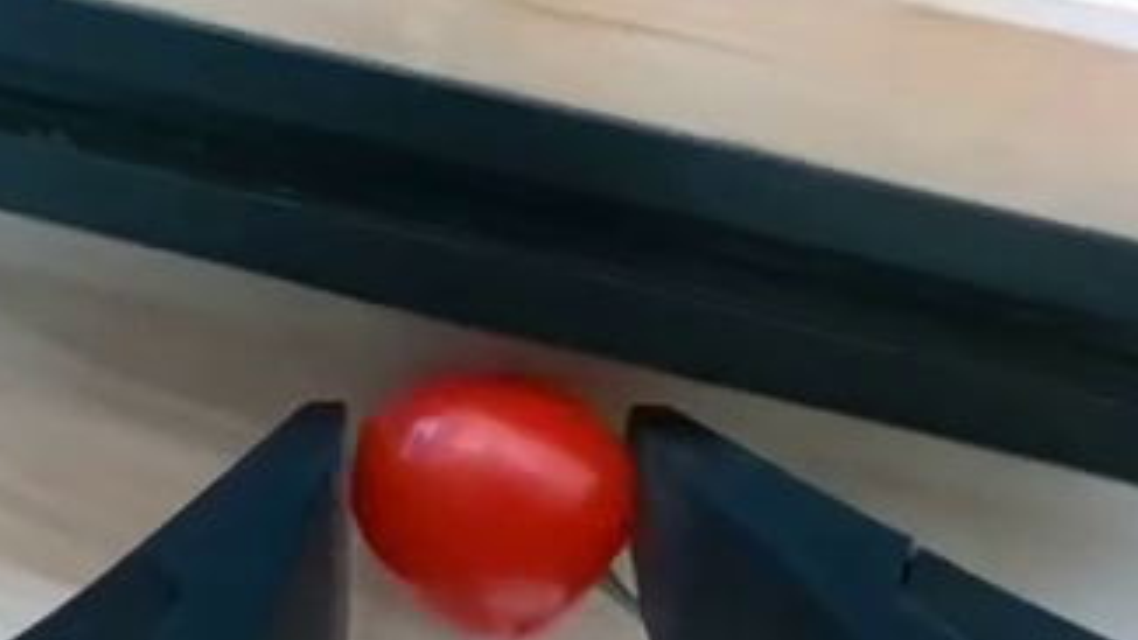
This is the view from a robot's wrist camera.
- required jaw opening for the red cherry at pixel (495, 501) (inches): 1.0
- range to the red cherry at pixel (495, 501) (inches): 4.0
